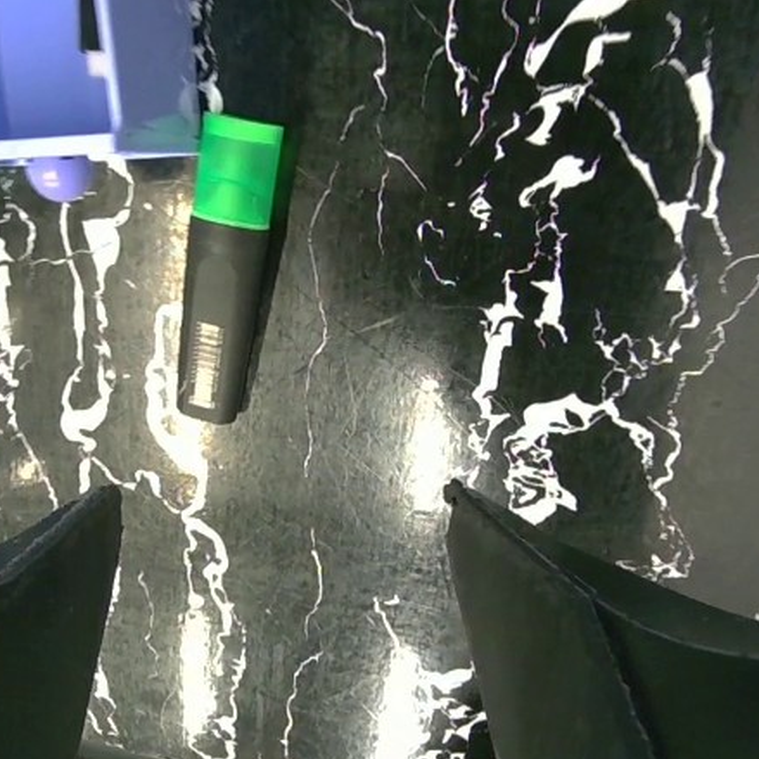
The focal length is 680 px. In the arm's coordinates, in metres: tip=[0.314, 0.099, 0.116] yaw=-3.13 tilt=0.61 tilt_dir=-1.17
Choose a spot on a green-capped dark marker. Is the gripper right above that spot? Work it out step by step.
Green-capped dark marker: at (239, 149)
Where the gripper would land: (356, 384)
Error right in the image ≈ -0.035 m
Error up in the image ≈ 0.078 m
Image right, in the arm's axes = (cos(yaw), sin(yaw)) = (cos(-3.13), sin(-3.13)) = (-1.000, -0.012)
Image up, in the arm's axes = (-sin(yaw), cos(yaw)) = (0.012, -1.000)
Move = error right × image right + error up × image up = -0.035 × (-1.000, -0.012) + 0.078 × (0.012, -1.000) = (0.036, -0.078) m
Goal = tip + move = (0.314, 0.099) + (0.036, -0.078) = (0.350, 0.021) m
Length of the move = √(0.036² + (-0.078)²) = 0.086 m
Lined up (within 0.02 m)? 0.086 ≥ 0.02, so no
